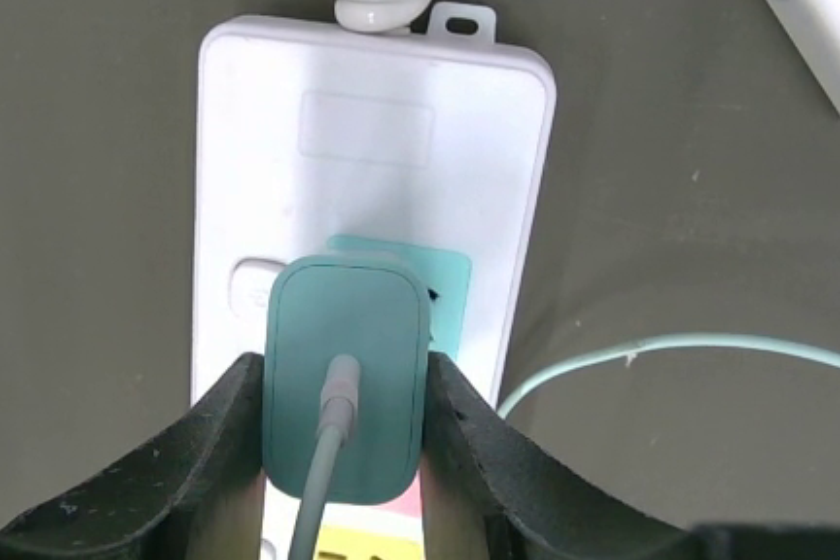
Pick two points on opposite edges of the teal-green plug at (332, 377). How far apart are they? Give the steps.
Real span ≈ 2.7 cm
Edges: (264, 373), (425, 384)
Span in the image = √((425 - 264)² + (384 - 373)²) = 161 px
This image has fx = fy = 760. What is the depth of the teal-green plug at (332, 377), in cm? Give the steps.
Distance from the camera = focal length × real span / span in the image = 760 × 2.7 / 161 = 12.7 cm
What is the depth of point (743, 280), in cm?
19.4
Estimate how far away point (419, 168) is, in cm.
16.4
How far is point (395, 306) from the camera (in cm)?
12.8
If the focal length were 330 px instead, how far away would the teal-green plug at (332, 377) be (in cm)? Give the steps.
Distance from the camera = focal length × real span / span in the image = 330 × 2.7 / 161 = 5.5 cm
